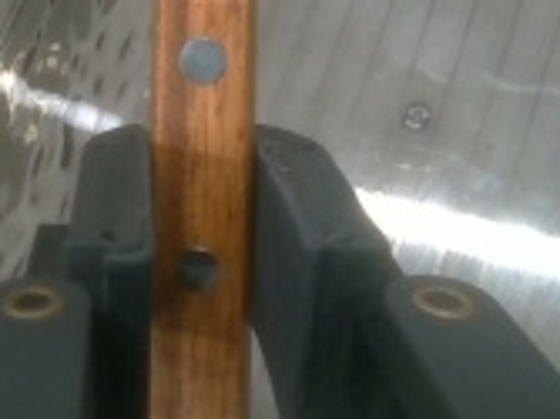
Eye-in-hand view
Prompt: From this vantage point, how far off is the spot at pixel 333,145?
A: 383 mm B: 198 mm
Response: B

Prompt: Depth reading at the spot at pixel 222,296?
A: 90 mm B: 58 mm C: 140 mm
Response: A

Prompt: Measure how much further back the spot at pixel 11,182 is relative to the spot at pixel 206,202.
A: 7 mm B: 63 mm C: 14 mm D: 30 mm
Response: B

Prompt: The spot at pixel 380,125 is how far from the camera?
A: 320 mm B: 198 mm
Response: B

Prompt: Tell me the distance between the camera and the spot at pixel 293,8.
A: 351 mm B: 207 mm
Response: B

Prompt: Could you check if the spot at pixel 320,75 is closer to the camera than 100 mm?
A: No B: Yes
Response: A

